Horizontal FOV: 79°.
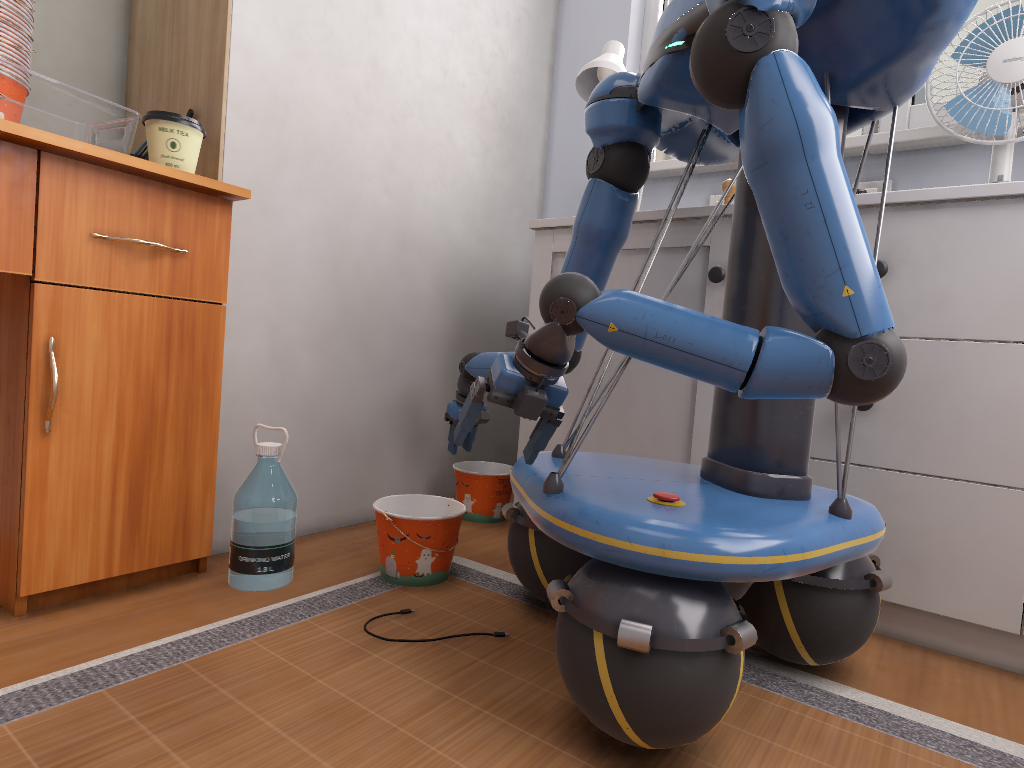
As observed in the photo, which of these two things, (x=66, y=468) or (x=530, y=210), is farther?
(x=530, y=210)

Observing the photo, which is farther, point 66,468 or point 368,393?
point 368,393

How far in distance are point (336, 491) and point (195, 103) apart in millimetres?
871

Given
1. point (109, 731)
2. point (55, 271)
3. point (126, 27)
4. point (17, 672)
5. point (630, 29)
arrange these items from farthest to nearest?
point (630, 29) > point (126, 27) > point (55, 271) > point (17, 672) > point (109, 731)

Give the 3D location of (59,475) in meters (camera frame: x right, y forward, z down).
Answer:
(-0.680, 0.927, 0.137)

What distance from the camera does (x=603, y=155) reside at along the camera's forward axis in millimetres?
1070

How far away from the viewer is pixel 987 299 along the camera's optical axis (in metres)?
0.995

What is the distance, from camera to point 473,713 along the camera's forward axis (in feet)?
2.476

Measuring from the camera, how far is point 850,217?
2.096 feet

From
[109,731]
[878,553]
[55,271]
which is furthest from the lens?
[878,553]

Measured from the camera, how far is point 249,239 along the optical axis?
1.230m

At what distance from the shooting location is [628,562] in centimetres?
66.9

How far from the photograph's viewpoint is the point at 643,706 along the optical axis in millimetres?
636

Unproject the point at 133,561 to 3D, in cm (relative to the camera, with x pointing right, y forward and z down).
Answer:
(-62.8, 102.3, 29.4)

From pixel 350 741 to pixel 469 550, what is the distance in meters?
0.713

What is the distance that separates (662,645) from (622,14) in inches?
74.23

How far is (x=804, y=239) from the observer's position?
64.6 cm

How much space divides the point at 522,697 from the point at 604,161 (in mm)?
851

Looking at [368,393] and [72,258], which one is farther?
[368,393]

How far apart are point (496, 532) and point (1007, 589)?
100.4 cm

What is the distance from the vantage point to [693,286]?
4.220 ft

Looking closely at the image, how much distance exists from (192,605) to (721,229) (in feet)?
3.875

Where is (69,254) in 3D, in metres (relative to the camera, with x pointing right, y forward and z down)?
(-0.654, 0.911, -0.191)
